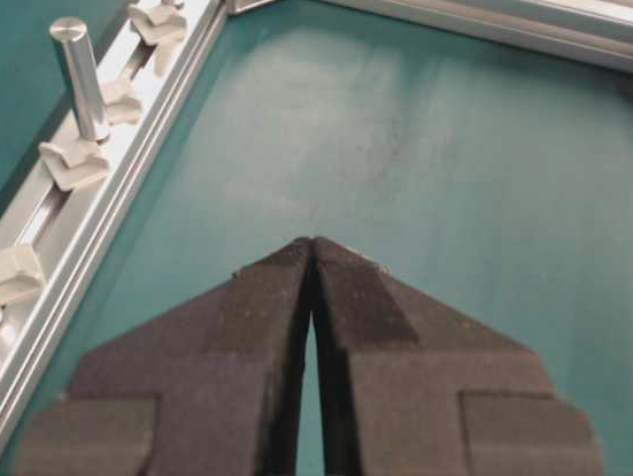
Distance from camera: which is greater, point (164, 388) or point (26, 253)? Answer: point (26, 253)
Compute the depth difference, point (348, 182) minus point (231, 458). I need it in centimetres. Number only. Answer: 24.0
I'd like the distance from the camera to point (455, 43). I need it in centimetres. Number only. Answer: 36.2
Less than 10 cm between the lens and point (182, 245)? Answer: No.
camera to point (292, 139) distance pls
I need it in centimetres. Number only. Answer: 32.0
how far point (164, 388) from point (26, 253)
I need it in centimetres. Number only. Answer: 18.2
